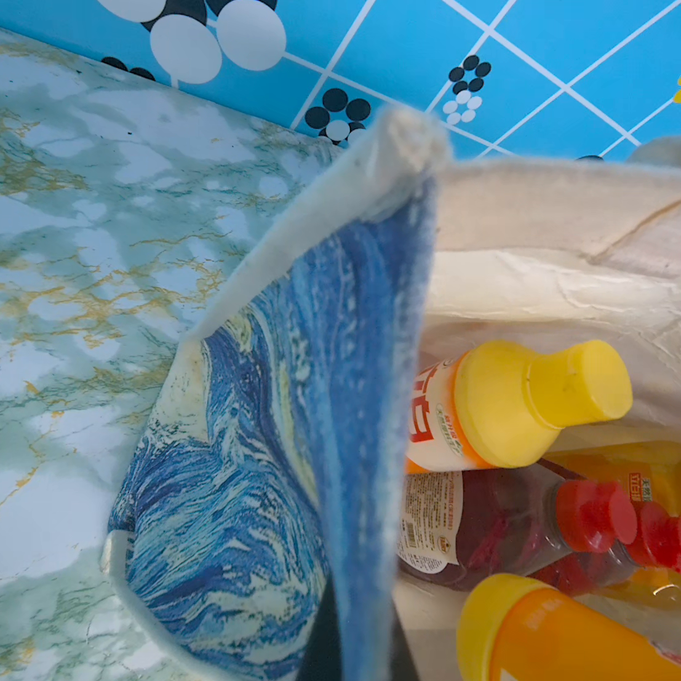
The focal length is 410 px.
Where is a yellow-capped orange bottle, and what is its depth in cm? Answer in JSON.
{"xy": [497, 398], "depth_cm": 17.9}
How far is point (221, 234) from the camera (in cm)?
34.7
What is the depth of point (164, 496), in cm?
23.3
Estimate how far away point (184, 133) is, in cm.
35.6
